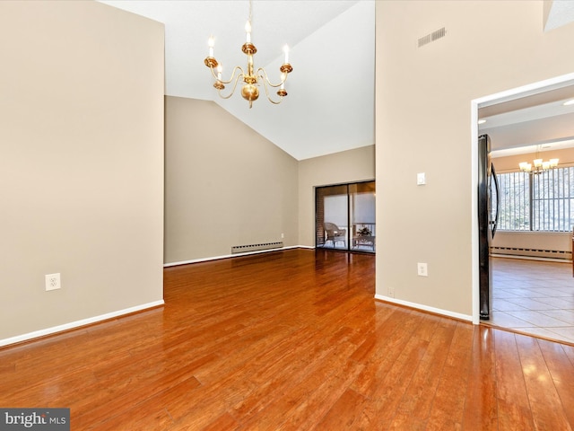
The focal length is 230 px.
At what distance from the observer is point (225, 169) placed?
534 centimetres

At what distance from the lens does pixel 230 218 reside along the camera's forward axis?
542 cm

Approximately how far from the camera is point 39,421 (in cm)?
114

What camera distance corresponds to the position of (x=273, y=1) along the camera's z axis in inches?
103

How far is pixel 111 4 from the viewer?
2.29 metres

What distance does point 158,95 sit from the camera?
8.60 ft

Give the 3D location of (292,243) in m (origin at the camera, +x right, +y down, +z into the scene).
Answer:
(0.17, 0.83, 6.83)

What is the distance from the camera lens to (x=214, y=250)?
514 cm

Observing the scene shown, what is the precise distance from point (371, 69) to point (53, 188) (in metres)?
4.13

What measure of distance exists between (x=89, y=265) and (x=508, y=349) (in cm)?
354

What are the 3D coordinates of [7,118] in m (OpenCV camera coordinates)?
(-2.19, -0.76, 1.83)

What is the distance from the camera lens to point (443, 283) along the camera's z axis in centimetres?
227

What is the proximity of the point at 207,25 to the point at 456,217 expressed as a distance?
11.7ft

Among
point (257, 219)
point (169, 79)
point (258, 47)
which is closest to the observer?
point (258, 47)

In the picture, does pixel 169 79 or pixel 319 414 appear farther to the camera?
pixel 169 79

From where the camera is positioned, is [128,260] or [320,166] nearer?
[128,260]

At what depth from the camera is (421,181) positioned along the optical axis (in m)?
2.39

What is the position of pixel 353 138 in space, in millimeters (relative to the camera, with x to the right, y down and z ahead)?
(1551, -1779, 5406)

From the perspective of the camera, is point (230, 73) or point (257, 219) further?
point (257, 219)

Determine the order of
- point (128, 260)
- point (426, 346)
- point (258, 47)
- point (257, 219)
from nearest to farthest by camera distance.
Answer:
point (426, 346), point (128, 260), point (258, 47), point (257, 219)

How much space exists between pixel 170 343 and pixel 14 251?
1.44 meters

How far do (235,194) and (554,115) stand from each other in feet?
17.1

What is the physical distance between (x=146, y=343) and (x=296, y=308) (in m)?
1.36
